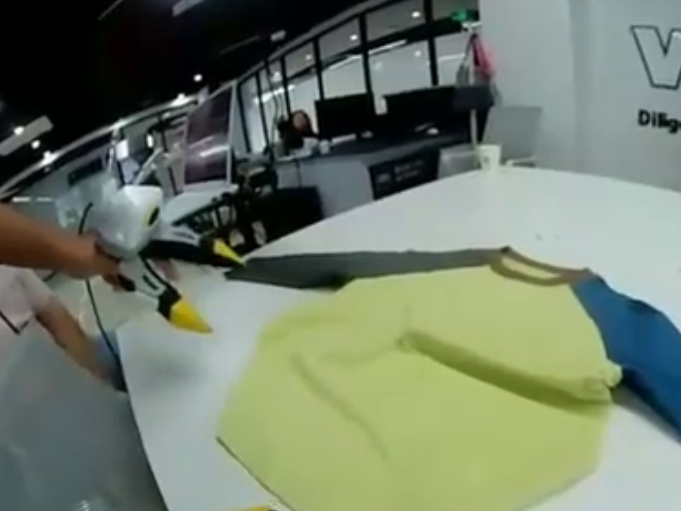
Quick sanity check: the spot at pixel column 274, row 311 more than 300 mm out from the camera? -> Yep
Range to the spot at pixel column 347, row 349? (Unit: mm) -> 361 mm
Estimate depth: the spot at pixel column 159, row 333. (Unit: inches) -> 21.9 in
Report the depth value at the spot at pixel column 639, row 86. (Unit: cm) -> 182.0 cm
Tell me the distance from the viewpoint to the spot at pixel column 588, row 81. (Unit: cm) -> 209.3 cm
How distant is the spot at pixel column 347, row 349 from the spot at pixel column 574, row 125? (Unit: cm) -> 247.2 cm
